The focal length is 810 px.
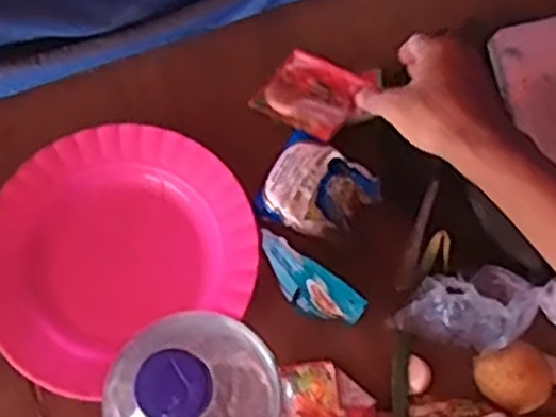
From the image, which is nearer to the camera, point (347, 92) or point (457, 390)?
point (457, 390)

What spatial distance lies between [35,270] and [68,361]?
0.08m

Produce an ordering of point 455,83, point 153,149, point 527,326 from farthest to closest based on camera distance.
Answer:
point 153,149, point 527,326, point 455,83

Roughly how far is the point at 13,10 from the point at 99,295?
451 millimetres

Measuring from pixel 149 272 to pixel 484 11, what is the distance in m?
0.40

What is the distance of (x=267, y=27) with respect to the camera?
2.453 feet

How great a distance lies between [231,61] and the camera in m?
0.72

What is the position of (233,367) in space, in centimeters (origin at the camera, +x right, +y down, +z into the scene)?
(-2.1, 7.6, 39.2)

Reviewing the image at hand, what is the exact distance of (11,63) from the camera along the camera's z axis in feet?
3.29

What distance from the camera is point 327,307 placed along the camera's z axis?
23.09 inches

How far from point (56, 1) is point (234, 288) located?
0.50 meters

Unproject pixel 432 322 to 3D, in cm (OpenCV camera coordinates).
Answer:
(11.7, 8.6, 61.8)

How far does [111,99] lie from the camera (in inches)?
28.35

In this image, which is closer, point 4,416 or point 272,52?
point 4,416

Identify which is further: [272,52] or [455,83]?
[272,52]

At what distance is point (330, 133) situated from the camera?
0.68 metres

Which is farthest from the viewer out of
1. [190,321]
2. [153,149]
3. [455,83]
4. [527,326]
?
[153,149]

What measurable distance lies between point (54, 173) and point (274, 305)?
21.3 centimetres

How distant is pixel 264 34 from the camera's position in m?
0.74

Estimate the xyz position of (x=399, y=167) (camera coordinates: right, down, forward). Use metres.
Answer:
(0.102, -0.034, 0.678)

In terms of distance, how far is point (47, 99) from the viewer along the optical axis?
0.72 m

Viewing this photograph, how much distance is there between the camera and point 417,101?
1.741ft

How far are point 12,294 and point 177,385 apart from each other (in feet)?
1.20
